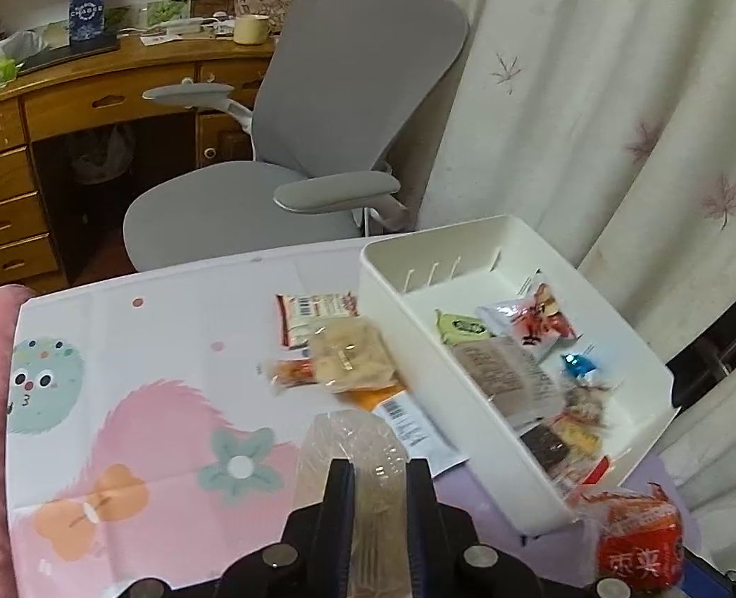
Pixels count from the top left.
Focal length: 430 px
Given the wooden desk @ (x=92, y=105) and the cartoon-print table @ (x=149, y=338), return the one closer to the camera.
the cartoon-print table
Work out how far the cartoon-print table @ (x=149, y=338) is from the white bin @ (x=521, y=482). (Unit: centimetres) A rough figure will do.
38 centimeters
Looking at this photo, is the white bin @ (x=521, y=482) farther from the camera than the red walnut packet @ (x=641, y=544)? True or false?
true
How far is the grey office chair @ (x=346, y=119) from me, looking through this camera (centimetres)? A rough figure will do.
82 centimeters
